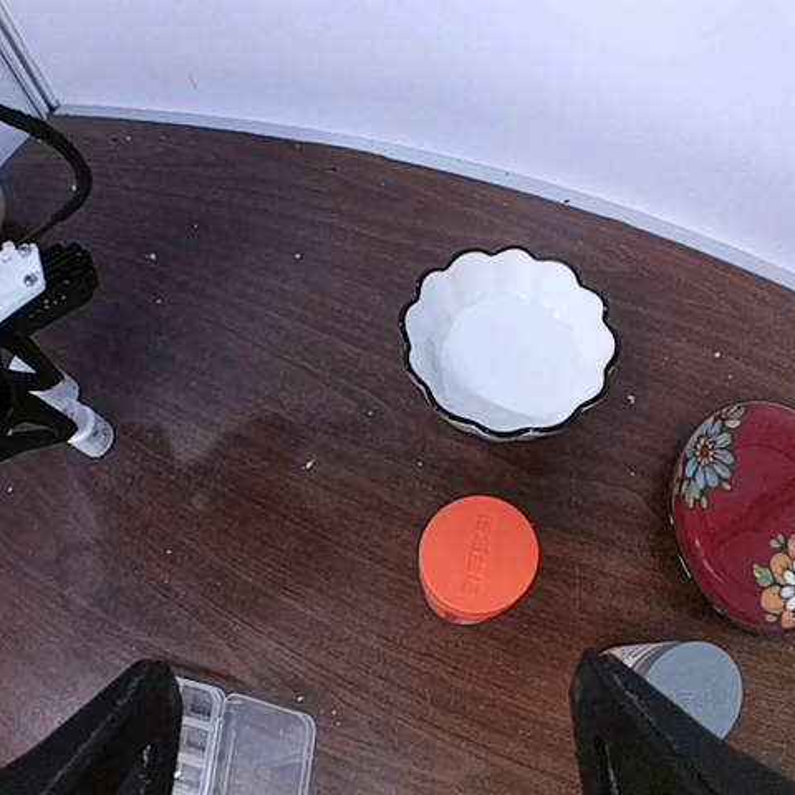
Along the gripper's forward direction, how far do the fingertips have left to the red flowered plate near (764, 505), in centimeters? Approx. 18.9 centimeters.
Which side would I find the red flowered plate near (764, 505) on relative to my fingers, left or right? Right.
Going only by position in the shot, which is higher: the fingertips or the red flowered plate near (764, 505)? The red flowered plate near (764, 505).
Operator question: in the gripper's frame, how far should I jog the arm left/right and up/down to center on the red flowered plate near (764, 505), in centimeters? Right: 26.6 centimeters and down: 10.5 centimeters.
